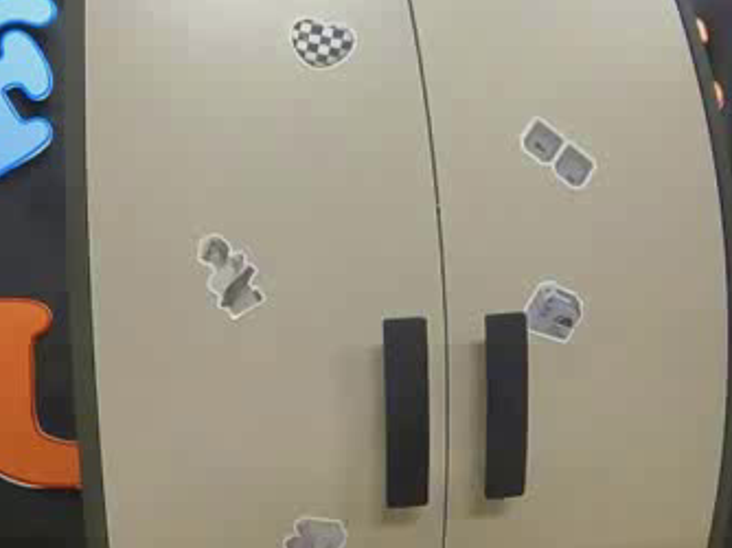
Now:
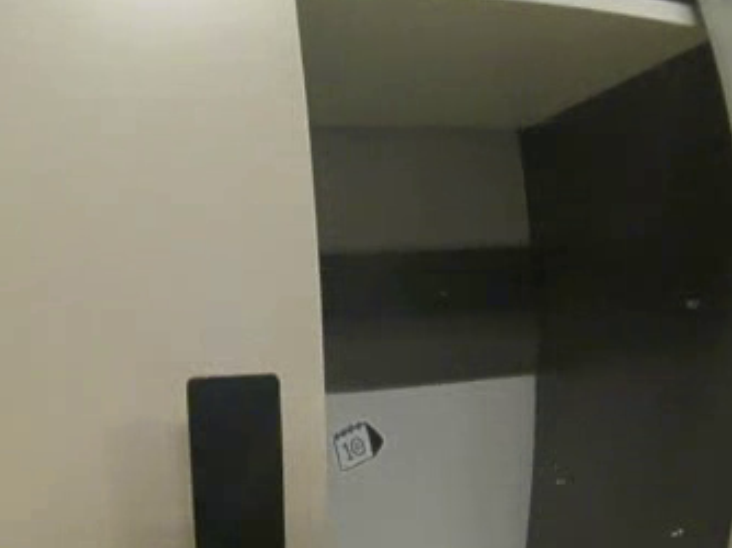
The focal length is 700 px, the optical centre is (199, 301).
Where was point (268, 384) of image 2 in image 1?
[423, 327]
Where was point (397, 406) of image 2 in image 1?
hidden
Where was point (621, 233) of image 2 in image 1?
hidden
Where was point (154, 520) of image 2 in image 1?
[360, 405]
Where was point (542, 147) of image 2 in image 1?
hidden
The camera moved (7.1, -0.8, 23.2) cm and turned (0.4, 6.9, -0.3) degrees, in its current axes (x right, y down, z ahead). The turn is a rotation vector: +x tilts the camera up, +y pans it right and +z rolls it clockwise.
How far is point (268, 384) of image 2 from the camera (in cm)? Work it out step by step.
In image 1: (423, 327)
Lens distortion: too large to triangulate
Depth ≈ 22.8 cm
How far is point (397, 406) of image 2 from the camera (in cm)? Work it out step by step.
In image 1: hidden, so can't triangulate
Depth ≈ 55.0 cm
